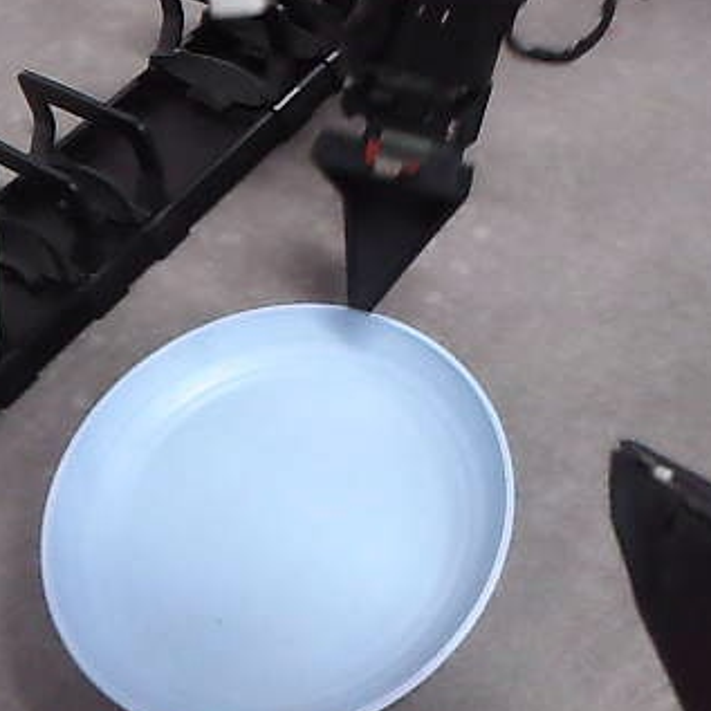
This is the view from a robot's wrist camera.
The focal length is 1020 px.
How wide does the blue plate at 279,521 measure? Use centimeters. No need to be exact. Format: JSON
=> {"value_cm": 20}
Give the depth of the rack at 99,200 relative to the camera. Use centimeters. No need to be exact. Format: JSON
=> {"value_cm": 55}
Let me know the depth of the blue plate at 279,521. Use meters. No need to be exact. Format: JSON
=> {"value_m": 0.44}
